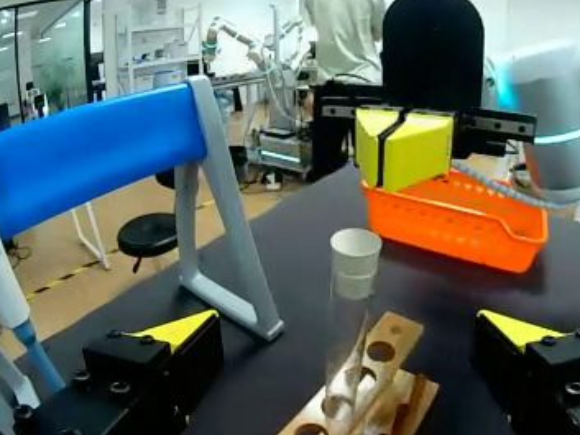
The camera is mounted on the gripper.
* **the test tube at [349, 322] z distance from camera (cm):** 15.5
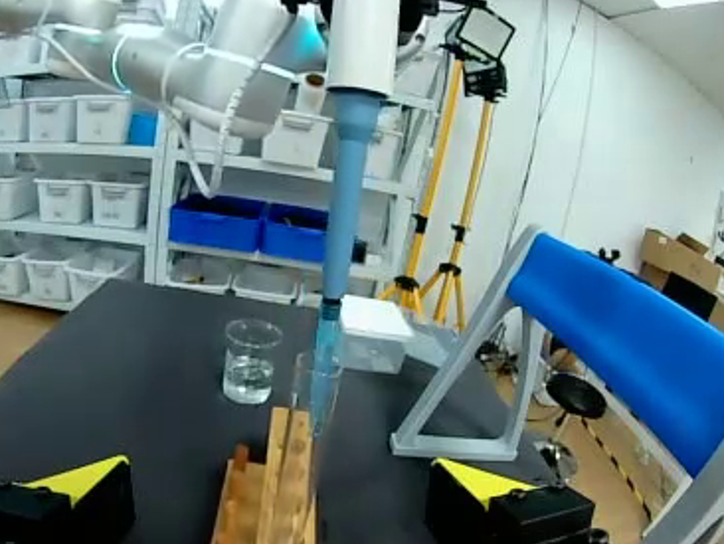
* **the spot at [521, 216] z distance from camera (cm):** 261.5
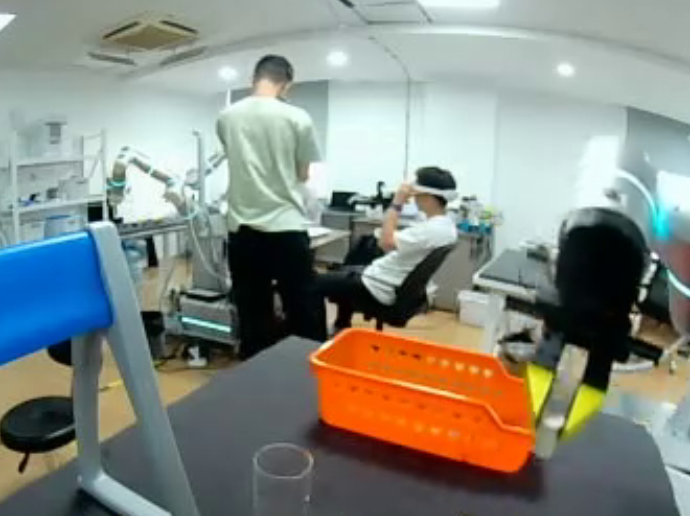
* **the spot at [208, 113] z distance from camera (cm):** 615.0
